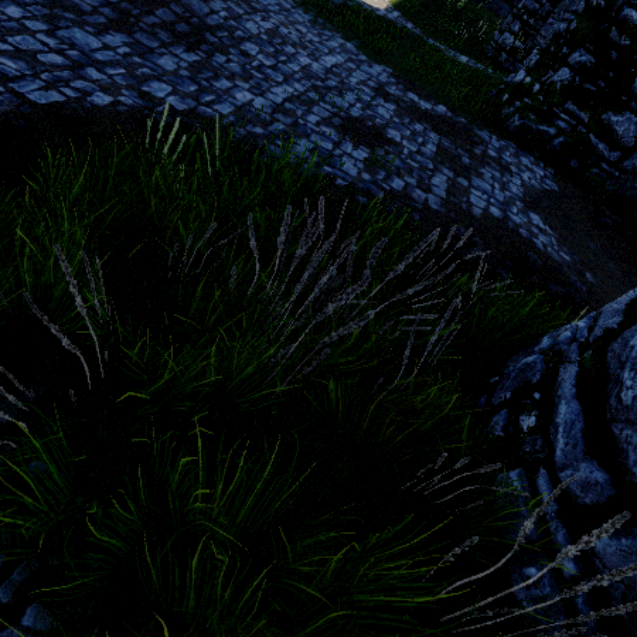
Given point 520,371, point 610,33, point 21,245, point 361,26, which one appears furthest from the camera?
point 361,26

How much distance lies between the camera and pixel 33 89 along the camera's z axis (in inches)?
155

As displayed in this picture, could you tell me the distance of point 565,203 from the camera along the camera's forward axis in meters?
9.22

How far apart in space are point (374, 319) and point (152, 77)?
4073mm

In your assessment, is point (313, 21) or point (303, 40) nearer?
point (303, 40)

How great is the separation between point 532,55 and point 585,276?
800cm

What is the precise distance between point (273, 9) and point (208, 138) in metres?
6.24

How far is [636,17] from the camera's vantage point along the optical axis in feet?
29.5

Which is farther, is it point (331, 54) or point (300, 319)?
point (331, 54)

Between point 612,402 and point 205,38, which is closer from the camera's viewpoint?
point 612,402

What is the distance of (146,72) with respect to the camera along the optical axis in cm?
527

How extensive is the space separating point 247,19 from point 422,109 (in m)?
3.84

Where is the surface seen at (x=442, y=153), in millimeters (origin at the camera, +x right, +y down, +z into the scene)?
(2126, -2892, 7834)

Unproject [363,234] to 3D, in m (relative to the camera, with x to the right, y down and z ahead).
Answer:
(0.47, -0.93, 4.88)

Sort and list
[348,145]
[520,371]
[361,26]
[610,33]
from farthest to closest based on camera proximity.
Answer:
[361,26]
[610,33]
[348,145]
[520,371]

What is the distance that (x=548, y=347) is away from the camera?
390 cm

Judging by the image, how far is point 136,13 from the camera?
611cm

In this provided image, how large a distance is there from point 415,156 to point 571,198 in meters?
4.36

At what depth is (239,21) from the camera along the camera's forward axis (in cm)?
751

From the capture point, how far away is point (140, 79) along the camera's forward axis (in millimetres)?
5087

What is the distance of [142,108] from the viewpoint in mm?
4656

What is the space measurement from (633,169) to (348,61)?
22.8ft

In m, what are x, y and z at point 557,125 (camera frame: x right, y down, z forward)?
(5.37, -4.42, 10.35)
